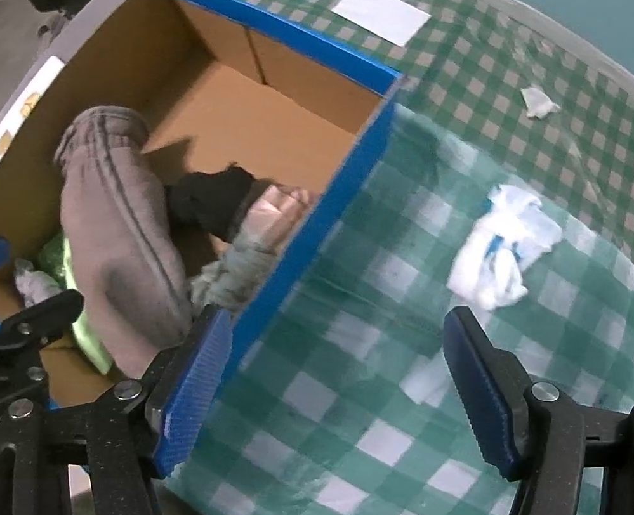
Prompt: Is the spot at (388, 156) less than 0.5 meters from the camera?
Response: Yep

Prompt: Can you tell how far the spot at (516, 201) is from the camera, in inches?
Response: Depth: 10.8 inches.

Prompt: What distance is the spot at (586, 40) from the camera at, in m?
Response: It's about 0.595 meters away.

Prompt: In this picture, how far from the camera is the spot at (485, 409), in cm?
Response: The spot at (485, 409) sits about 8.3 centimeters away.

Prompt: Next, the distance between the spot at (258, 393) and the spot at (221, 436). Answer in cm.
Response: About 5.1 centimeters apart.

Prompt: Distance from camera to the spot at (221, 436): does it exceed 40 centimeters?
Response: Nope

